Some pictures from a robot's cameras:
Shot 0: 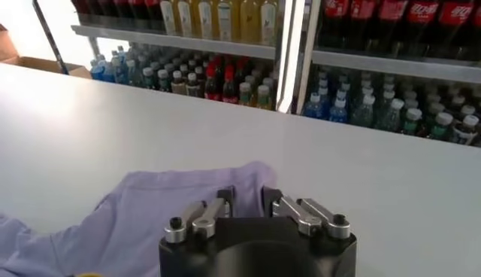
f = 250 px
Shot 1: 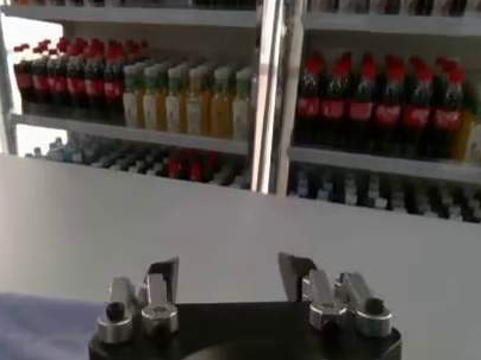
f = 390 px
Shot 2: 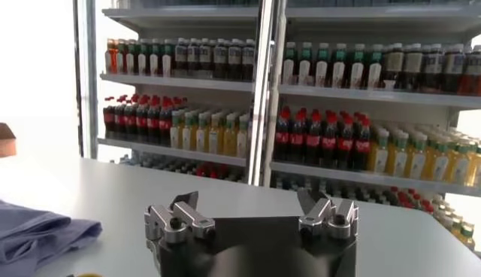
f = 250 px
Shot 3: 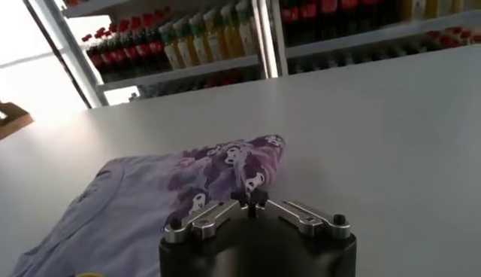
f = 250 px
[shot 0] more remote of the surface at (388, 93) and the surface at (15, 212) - the surface at (388, 93)
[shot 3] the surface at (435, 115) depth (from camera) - 31.7 cm
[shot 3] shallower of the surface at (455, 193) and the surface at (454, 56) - the surface at (455, 193)
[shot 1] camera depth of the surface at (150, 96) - 120.1 cm
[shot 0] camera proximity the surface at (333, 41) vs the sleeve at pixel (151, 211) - the sleeve at pixel (151, 211)
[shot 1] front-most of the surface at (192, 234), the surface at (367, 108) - the surface at (192, 234)
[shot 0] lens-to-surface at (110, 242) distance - 18.3 cm
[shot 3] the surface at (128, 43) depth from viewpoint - 114.5 cm
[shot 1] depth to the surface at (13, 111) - 138.0 cm
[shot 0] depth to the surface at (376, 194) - 21.9 cm
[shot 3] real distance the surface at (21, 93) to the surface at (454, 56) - 297.5 cm
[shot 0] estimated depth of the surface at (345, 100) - 82.4 cm
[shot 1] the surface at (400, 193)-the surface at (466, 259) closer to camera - the surface at (466, 259)
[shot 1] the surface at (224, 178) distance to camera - 129.0 cm
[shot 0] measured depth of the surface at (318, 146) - 27.2 cm
